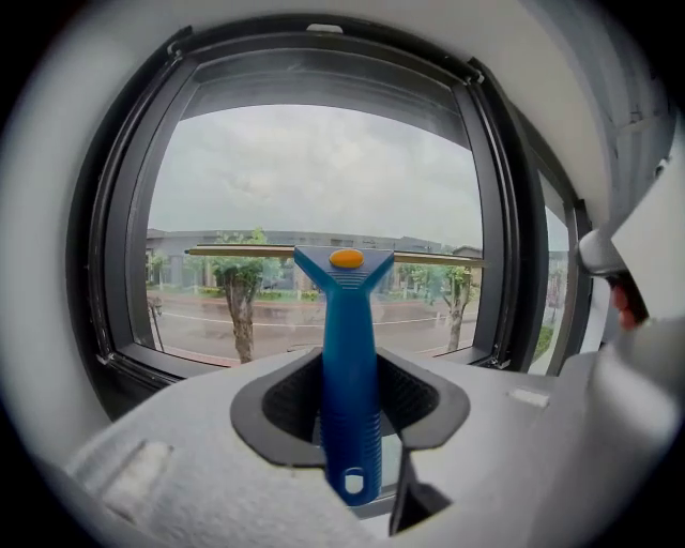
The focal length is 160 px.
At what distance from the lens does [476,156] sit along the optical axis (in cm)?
27.8

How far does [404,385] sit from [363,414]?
2.6cm

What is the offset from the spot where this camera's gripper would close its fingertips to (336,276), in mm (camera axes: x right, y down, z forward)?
(-13, -50, 0)

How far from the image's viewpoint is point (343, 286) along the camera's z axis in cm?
10.6

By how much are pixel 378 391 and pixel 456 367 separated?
1.75 inches

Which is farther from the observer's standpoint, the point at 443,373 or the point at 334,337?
the point at 334,337

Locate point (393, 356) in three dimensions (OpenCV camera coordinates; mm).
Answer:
(27, 48, 82)

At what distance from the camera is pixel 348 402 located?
0.07 metres

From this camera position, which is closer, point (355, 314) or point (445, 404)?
point (445, 404)

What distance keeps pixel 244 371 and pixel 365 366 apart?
62 millimetres

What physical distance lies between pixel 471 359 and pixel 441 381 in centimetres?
32.0

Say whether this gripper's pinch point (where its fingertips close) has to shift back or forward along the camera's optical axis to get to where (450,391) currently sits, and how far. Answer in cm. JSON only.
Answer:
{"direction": "back", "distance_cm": 6.3}

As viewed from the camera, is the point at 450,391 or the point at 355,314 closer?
the point at 450,391

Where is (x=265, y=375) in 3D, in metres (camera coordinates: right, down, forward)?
(-0.035, 0.047, 0.061)

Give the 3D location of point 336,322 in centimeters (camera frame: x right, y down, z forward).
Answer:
(-0.5, 3.1, 9.5)

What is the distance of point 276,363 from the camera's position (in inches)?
2.85

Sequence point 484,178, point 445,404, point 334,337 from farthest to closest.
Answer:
point 484,178, point 334,337, point 445,404

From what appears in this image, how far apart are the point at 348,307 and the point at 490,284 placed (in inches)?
14.08

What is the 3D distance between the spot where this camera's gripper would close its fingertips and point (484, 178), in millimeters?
444

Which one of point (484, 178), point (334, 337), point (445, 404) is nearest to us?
point (445, 404)

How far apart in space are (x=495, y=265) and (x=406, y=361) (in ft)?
1.14

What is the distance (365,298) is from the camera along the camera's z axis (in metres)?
0.10

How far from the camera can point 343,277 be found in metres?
0.11

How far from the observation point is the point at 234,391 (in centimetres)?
4.8

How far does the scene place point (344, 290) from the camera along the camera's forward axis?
105 millimetres

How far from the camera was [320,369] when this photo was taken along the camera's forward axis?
3.37 inches
